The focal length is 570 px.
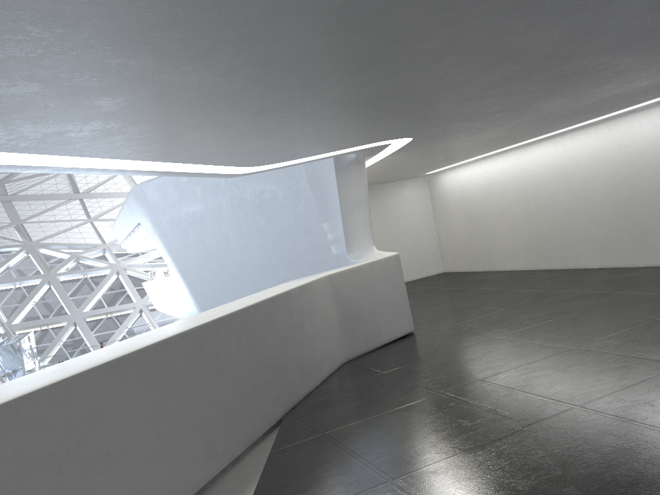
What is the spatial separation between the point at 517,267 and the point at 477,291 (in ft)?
11.3

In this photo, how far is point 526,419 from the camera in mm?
6215

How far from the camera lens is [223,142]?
279 inches

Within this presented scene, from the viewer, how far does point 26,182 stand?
1881 inches

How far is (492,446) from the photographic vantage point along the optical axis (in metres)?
5.71

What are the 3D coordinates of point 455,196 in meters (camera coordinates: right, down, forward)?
(4.58, -1.87, 20.86)

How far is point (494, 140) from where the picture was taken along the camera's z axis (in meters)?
14.2

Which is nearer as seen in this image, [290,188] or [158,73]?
[158,73]

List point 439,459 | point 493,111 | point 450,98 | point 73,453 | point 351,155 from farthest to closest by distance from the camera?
point 351,155 → point 493,111 → point 450,98 → point 439,459 → point 73,453

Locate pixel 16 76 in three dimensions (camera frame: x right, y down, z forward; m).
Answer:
(-2.02, -1.10, 3.68)

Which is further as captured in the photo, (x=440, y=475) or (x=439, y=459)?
(x=439, y=459)

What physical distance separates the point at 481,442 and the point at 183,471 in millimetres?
3105

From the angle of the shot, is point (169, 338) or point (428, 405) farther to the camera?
point (428, 405)

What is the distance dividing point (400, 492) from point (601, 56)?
5.70 metres

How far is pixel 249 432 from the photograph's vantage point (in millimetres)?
7243

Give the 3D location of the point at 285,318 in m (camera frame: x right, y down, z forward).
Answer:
(-0.67, 1.08, 8.74)

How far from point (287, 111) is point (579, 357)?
5.32m

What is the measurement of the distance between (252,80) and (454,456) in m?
4.06

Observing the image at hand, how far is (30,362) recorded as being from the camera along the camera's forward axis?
36846mm

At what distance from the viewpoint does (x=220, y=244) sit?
770 inches

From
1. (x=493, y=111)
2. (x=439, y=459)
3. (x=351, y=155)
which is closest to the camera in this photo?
(x=439, y=459)

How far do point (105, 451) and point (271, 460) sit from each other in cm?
208

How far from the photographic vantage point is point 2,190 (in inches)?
1869
